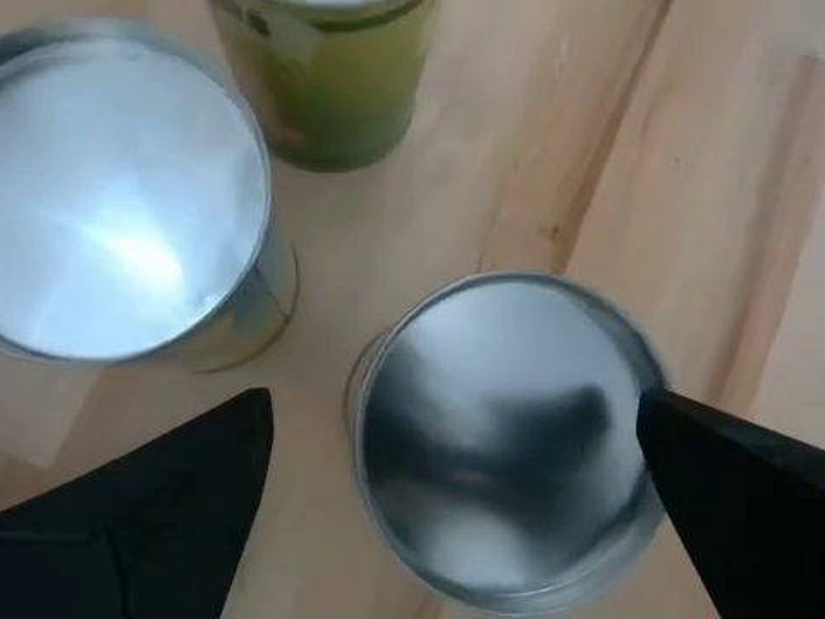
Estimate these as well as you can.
If the photo were rotated 180 degrees, which side of the wider silvery-topped can at (91, 191) would the green-labelled can at (322, 71) be on, left or right?
A: right B: left
=> B
Would a leftward swipe starting at the wider silvery-topped can at (91, 191), as seen by the camera, head toward the green-labelled can at (322, 71)?
A: yes B: no
=> B
Suppose the photo is turned upside down. Does the green-labelled can at (322, 71) end up nearer the top than the wider silvery-topped can at (91, 191)?
A: yes B: no
=> B
